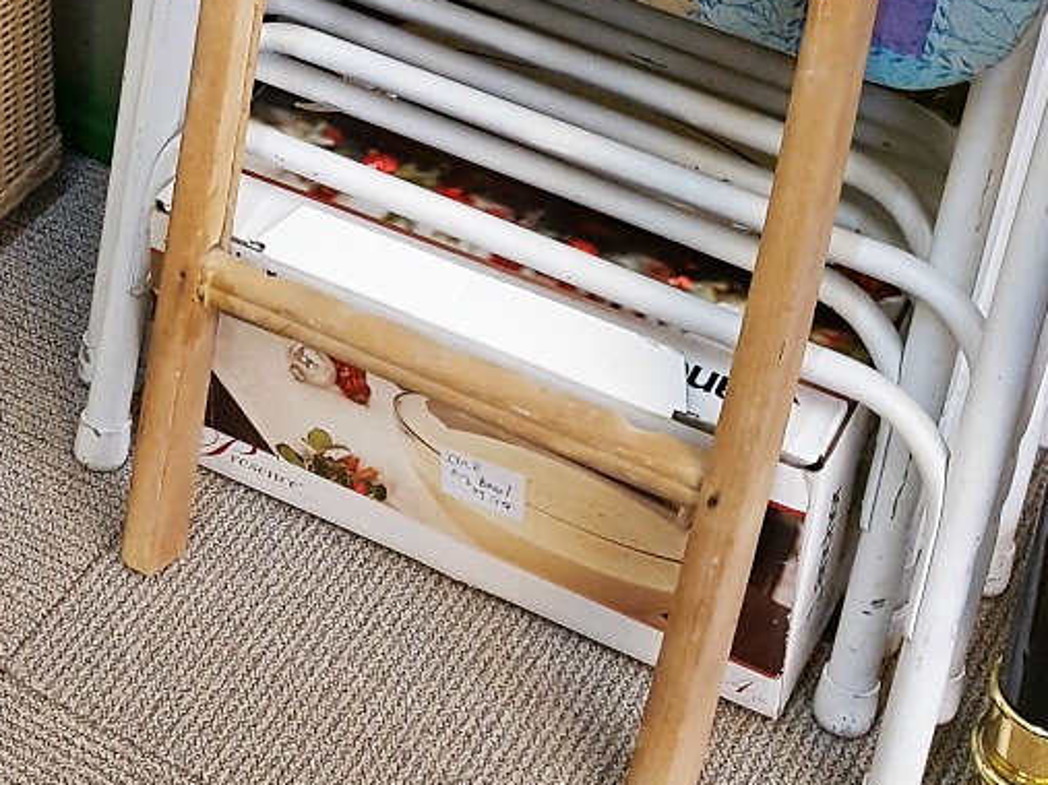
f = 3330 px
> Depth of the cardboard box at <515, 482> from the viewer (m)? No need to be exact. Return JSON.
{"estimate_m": 1.57}
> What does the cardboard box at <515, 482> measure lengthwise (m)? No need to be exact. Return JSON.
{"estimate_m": 0.36}
